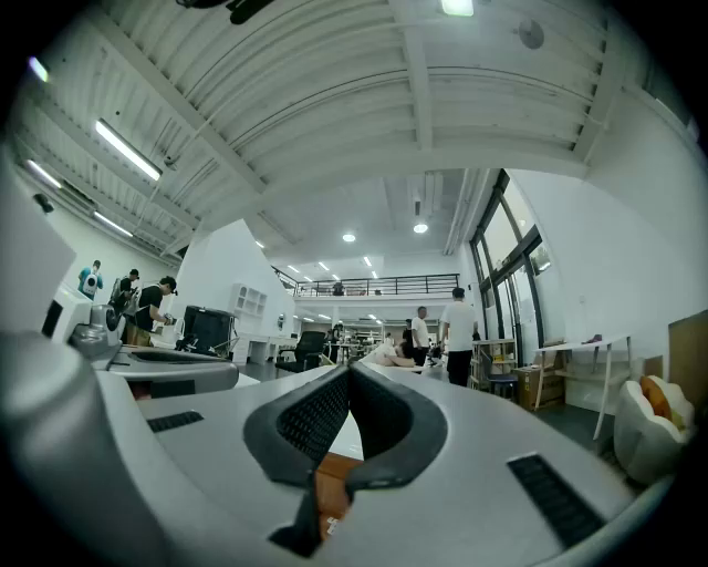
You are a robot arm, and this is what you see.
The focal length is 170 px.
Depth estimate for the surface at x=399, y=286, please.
Approximately 6.45 metres.
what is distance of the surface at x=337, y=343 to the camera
Approximately 4.79 metres.
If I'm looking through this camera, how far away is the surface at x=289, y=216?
Approximately 6.13 metres.
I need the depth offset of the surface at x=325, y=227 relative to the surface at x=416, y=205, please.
Approximately 2.30 metres.
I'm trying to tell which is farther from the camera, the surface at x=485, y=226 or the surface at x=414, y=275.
The surface at x=414, y=275.
